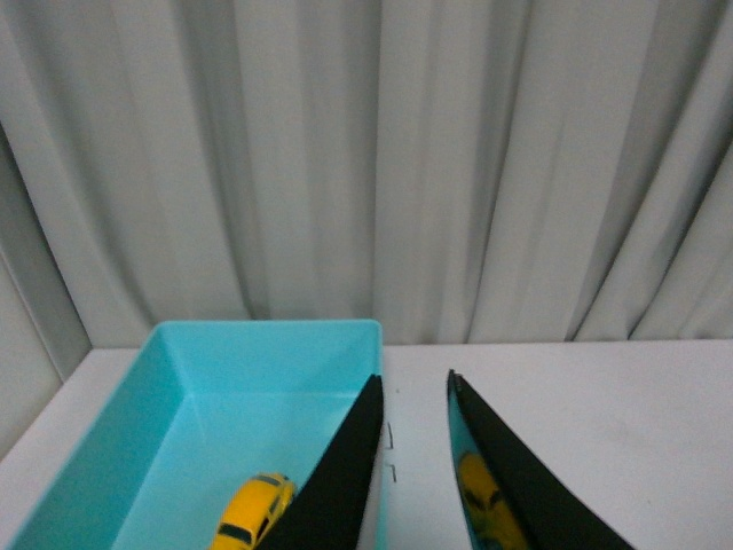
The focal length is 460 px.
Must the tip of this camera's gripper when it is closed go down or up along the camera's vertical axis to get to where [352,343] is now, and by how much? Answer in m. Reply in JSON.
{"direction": "down", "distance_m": 0.045}

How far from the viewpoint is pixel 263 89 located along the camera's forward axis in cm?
42.4

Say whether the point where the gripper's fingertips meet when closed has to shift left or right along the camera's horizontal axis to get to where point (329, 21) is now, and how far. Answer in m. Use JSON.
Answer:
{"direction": "left", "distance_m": 0.041}

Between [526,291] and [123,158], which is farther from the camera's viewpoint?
[526,291]

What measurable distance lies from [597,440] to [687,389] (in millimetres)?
160

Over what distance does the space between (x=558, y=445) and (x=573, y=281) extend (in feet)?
0.62

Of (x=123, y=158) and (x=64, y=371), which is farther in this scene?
(x=64, y=371)

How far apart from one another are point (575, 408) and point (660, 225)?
229 millimetres

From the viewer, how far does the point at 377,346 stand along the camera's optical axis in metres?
0.47

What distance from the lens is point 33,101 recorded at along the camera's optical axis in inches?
16.26

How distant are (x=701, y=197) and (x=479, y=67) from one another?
0.31 m

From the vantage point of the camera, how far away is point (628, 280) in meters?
0.55

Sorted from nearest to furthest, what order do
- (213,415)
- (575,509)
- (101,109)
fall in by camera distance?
1. (575,509)
2. (101,109)
3. (213,415)

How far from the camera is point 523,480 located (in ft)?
0.22

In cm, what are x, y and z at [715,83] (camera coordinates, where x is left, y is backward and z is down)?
(-32.7, -42.4, -18.6)

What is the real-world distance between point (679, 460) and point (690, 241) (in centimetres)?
24.4

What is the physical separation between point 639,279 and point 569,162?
0.20m

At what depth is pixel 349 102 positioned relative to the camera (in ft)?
1.44

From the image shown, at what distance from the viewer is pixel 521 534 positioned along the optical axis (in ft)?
0.21

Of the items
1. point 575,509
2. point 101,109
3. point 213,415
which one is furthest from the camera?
point 213,415

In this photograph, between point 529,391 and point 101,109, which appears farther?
point 529,391

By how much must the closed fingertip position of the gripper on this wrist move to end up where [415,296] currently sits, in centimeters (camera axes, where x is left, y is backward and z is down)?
(-5.1, -46.3, -0.4)

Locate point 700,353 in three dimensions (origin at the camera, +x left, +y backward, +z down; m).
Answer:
(-0.447, -0.606, 0.096)

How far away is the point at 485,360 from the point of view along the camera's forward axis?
0.59 meters

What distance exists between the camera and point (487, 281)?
544 mm

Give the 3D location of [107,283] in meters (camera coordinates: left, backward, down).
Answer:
(0.305, -0.535, 0.002)

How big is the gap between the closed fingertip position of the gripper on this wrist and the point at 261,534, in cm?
32.7
